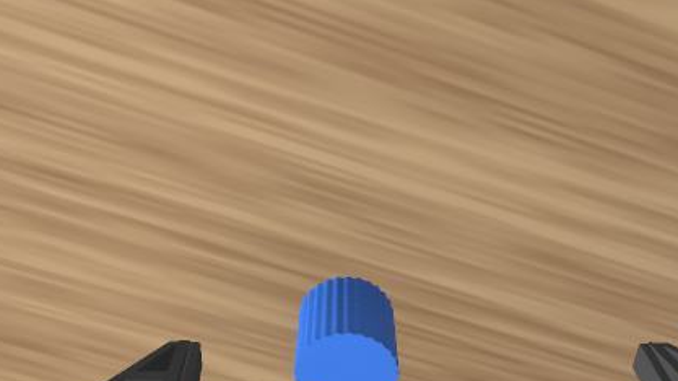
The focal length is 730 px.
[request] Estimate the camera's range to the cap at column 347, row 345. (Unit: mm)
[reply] about 154 mm
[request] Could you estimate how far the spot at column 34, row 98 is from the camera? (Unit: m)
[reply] about 0.152 m
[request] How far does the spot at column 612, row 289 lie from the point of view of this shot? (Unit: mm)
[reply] about 172 mm
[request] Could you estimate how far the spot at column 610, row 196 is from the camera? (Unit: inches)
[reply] about 6.3 in
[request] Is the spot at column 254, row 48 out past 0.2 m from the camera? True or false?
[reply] false
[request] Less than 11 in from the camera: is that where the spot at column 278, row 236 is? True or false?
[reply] true
